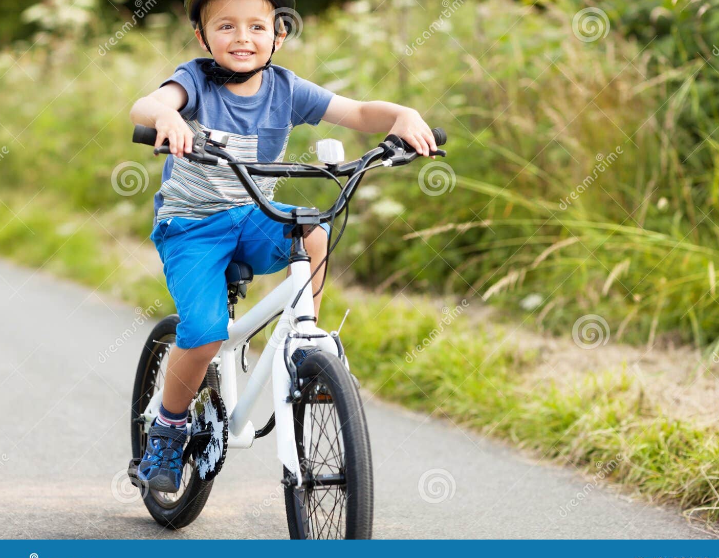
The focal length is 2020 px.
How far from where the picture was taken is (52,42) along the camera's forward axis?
25830 millimetres

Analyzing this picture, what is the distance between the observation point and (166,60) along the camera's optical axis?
22.0m

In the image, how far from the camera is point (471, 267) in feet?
43.1

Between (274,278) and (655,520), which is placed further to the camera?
(274,278)

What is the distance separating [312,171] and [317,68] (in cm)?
1133

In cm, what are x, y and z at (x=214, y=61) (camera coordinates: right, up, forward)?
(-45, 68, 628)

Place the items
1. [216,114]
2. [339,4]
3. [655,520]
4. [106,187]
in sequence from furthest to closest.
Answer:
[339,4] → [106,187] → [655,520] → [216,114]

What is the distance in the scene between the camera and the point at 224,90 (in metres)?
6.26

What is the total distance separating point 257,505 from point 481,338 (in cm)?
341

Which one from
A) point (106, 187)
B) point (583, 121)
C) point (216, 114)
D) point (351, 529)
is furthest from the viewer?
point (106, 187)

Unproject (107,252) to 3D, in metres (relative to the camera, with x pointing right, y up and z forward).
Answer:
(-2.21, 0.23, 17.69)

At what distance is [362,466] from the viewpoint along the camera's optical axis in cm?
517

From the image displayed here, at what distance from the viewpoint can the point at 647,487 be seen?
7.91 meters

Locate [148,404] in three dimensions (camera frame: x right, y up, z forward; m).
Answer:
(-0.80, -0.47, 7.63)

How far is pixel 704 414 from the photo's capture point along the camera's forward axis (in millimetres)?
8573

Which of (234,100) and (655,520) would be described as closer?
(234,100)

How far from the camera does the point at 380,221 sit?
13873mm

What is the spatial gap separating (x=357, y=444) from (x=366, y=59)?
11140 millimetres

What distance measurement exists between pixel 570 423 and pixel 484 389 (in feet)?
3.20

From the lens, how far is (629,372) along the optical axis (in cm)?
976

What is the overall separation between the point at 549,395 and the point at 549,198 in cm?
335

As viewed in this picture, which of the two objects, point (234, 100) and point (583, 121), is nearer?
point (234, 100)

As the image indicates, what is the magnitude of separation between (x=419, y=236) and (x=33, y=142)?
10.6 m
